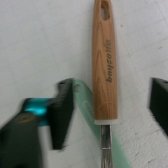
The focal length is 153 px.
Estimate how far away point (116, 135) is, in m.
0.14
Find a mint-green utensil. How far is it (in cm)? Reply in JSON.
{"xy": [86, 105], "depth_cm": 13.9}
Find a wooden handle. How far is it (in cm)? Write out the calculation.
Pixel: (104, 70)
Endpoints: (92, 84), (116, 83)
Span in pixels = sqrt((116 - 92)**2 + (84 - 83)**2) = 24 px
Actual span ~ 2.0 cm
Distance from the camera = focal length * actual span / span in pixels = 153 * 2.0 / 24 = 12.8 cm
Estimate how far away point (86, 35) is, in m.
0.15
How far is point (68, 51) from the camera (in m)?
0.15
